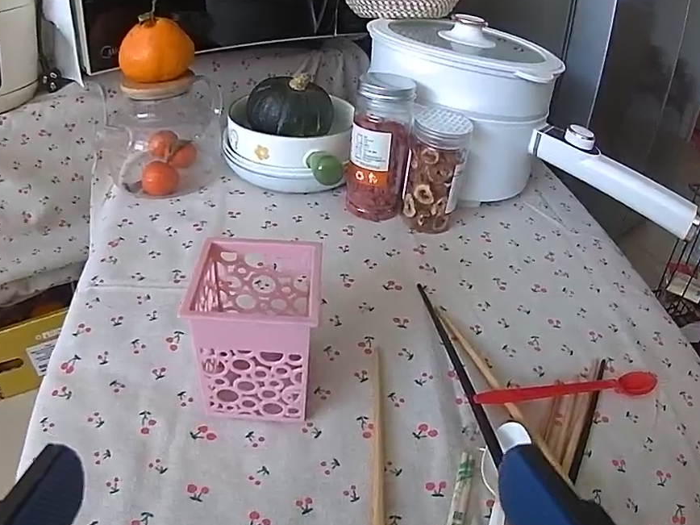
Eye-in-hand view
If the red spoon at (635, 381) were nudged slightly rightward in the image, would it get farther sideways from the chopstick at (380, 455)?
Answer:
Yes.
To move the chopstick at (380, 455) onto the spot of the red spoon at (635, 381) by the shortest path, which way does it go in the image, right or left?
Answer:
Right.
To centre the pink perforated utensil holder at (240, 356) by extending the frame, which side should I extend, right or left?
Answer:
Left.
